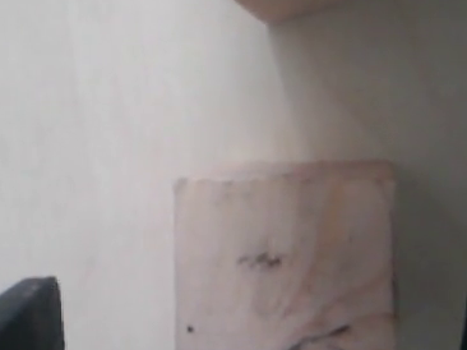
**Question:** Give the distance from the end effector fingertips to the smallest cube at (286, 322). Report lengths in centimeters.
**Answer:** 1.1 centimeters

